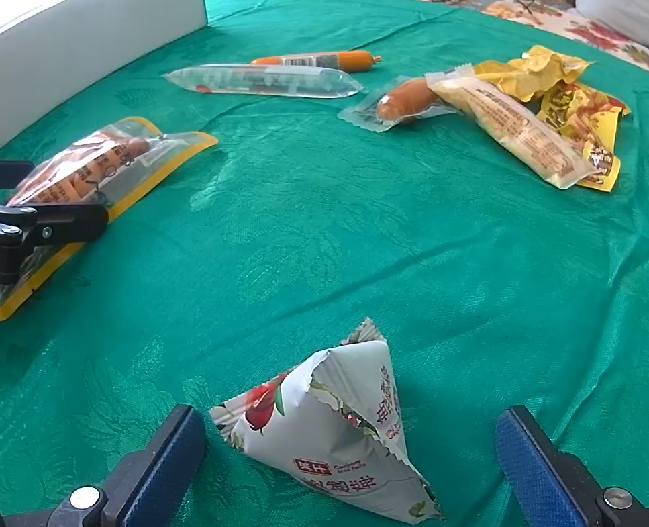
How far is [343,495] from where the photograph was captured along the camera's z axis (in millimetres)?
89

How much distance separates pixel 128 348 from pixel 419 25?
1.354 ft

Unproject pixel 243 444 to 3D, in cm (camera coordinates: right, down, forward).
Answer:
(-2.1, 4.6, 9.6)

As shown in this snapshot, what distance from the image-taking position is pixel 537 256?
150mm

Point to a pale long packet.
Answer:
[519,132]

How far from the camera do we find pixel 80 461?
105mm

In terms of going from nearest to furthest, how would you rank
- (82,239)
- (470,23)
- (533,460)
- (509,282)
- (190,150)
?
(533,460) → (509,282) → (82,239) → (190,150) → (470,23)

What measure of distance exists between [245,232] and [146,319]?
5.4cm

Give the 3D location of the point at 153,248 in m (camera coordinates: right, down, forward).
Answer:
(-0.074, -0.008, 0.167)

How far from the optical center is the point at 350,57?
274 mm

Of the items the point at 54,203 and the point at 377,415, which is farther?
the point at 54,203

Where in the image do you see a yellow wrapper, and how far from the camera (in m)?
[560, 91], 0.232 m

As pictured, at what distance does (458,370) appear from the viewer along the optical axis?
0.120 m

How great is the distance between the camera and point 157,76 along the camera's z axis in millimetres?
319

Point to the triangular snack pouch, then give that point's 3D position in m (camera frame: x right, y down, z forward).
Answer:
[345,434], at (0.004, 0.036, 0.082)

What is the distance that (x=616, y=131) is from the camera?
0.743ft

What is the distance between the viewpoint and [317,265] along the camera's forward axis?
0.504ft

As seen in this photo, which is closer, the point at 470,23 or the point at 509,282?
the point at 509,282

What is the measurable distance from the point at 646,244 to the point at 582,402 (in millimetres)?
101
